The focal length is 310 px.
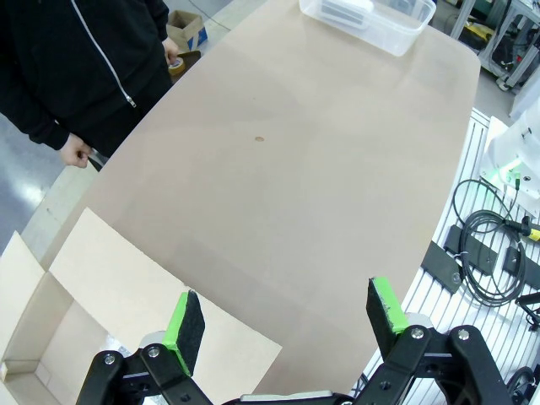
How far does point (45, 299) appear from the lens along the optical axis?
1.280 ft

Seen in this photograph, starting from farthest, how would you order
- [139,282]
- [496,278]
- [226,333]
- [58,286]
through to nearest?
[496,278] > [58,286] > [139,282] > [226,333]

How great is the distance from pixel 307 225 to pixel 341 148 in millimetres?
161

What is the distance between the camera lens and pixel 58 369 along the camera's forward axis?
0.411 meters

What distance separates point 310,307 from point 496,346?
51.2cm

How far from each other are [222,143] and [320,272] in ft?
0.946

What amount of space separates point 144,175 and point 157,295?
26.4cm

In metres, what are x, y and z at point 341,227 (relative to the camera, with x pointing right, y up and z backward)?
(0.119, -0.036, -0.492)

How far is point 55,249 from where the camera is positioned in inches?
19.46

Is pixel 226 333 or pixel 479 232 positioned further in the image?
pixel 479 232

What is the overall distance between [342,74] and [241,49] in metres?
0.238

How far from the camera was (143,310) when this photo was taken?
35.3 centimetres

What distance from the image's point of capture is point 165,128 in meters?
0.571

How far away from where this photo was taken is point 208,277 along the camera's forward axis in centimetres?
47.3

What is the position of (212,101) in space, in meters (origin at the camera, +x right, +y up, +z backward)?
(-0.115, 0.210, -0.588)

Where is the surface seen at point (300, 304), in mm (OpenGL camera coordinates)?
(49, -153, -454)

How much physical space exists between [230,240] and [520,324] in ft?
2.396

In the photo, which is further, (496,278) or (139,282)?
(496,278)

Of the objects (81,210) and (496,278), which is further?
(496,278)

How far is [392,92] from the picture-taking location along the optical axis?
0.583m

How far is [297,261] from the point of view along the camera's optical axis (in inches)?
18.75

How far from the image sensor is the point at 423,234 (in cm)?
48.1

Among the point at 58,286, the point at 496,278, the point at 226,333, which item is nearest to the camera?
the point at 226,333
